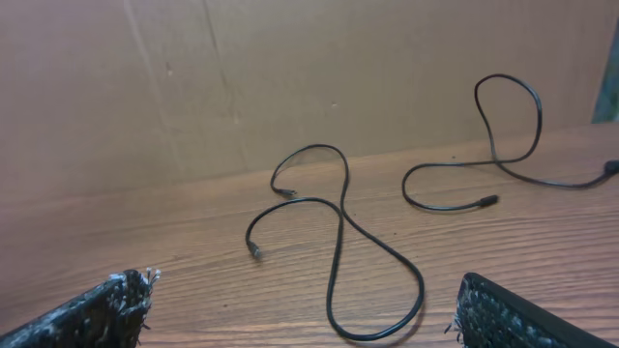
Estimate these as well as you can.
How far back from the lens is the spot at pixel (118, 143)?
approx. 64.7 centimeters

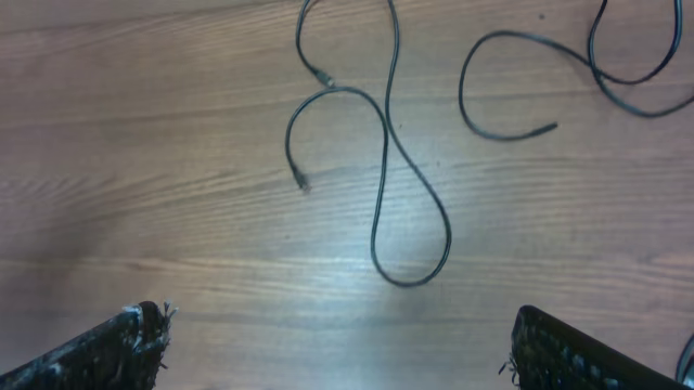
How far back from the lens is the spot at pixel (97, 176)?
approx. 52.5 centimeters

